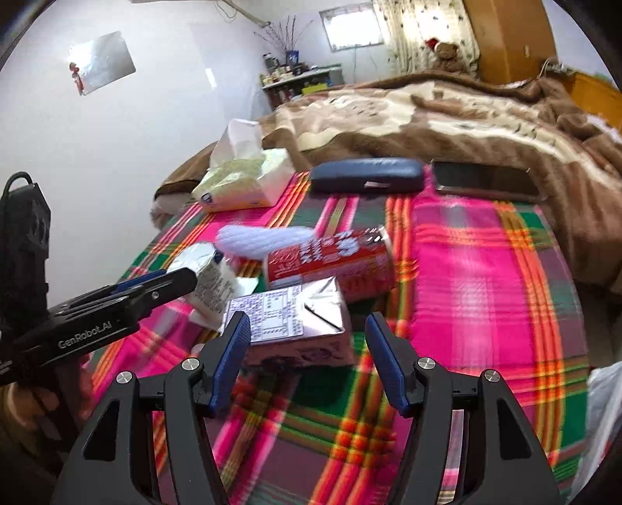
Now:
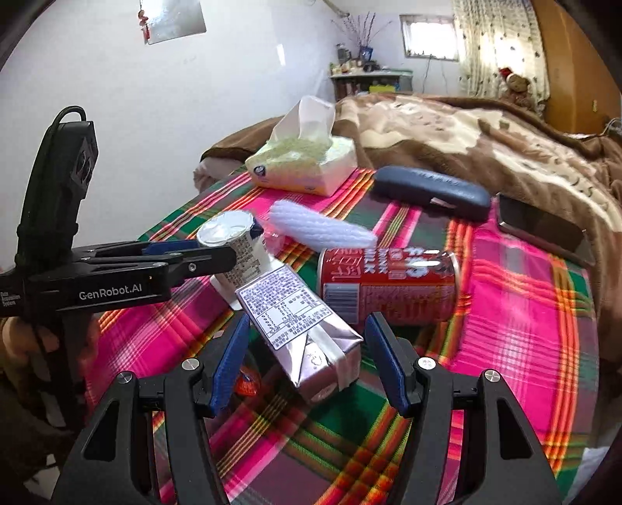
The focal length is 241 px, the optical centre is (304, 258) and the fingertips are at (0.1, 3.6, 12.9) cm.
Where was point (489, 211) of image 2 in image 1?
[424, 179]
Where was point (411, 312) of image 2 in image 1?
[354, 288]
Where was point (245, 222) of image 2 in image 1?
[208, 251]
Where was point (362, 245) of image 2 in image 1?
[300, 242]
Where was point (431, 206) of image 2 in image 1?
[367, 190]
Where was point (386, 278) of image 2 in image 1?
[321, 263]
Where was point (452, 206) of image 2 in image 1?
[386, 185]
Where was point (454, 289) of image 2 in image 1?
[387, 257]
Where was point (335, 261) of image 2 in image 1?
[276, 260]
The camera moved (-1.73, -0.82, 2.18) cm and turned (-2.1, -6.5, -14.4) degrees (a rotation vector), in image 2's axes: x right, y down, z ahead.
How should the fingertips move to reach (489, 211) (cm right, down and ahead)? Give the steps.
In image 1: (424, 179)
Lens distortion: too large to triangulate
Depth by eye: about 19.9 cm
Right of the camera: about 19.9 cm
Down from the camera: about -5.1 cm
Offset = (right, down, depth) - fingertips = (19.9, -5.1, 19.9) - (0.1, 3.6, 12.9) = (19.8, -8.7, 7.0) cm
Between the fingers? no
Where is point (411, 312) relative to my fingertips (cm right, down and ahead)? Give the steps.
In image 1: (354, 288)
Lens distortion: too large to triangulate
Depth by eye: about 12.6 cm
Right of the camera: about 6.1 cm
Down from the camera: about 3.1 cm
Offset = (right, down, depth) - fingertips = (6.1, 3.1, 12.6) - (0.1, 3.6, 12.9) = (6.0, -0.5, -0.3) cm
Between the fingers? no
